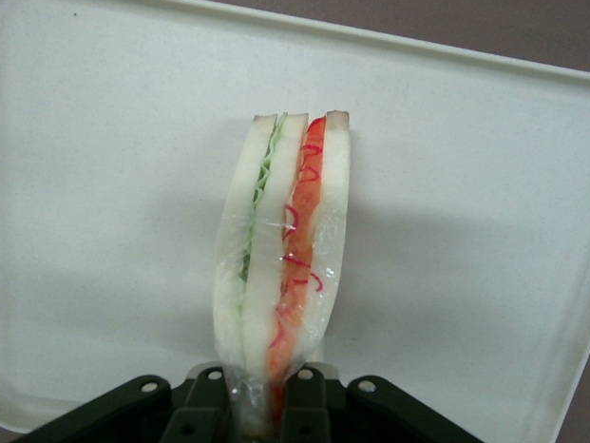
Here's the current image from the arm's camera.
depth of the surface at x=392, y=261 0.220 meters.
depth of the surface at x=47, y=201 0.212 meters.
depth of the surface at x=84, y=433 0.090 meters.
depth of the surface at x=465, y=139 0.205 meters.
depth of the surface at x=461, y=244 0.218 meters.
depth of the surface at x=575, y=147 0.206 meters.
